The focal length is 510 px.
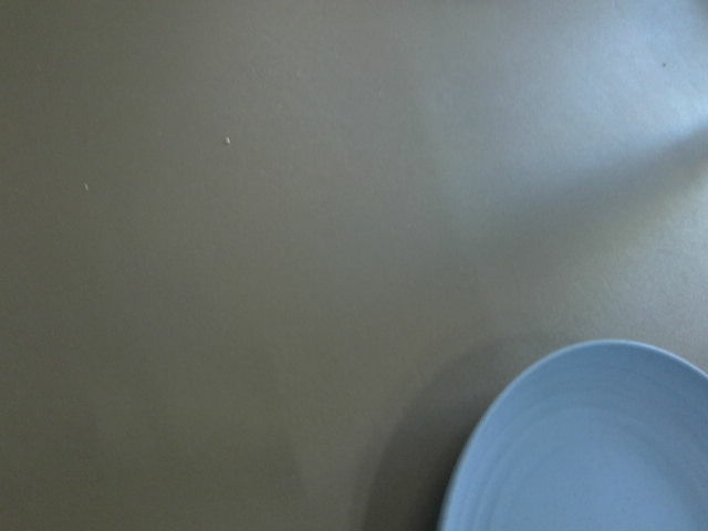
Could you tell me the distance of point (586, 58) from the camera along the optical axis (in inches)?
15.31

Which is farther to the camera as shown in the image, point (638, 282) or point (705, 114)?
point (705, 114)

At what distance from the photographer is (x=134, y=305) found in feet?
0.741

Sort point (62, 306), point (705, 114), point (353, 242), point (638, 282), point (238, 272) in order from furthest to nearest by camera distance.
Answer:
point (705, 114) → point (638, 282) → point (353, 242) → point (238, 272) → point (62, 306)

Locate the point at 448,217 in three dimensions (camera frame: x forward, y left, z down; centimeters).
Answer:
(29.8, -5.4, -3.0)

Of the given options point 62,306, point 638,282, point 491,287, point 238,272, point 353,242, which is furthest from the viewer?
point 638,282

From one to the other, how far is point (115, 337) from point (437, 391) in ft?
0.503

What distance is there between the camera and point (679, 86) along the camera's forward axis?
418 mm

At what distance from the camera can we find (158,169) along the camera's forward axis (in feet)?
0.817

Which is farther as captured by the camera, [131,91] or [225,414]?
[131,91]

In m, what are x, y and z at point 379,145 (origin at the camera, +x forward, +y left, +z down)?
(0.298, -0.015, -0.071)

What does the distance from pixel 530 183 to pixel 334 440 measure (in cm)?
20.2

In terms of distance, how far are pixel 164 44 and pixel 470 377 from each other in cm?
23.8

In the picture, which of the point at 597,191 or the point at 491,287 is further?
the point at 597,191

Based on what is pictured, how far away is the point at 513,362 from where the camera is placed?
0.924ft

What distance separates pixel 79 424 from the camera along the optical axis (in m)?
0.204

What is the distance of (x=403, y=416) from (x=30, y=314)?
0.559 feet

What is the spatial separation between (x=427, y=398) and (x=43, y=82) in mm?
241

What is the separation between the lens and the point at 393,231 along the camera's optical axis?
0.282 meters

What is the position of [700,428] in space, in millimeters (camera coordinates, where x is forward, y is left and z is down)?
(282, -191, 88)

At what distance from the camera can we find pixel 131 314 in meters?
0.224

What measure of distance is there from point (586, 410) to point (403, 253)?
5.00 inches

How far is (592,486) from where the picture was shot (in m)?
0.265
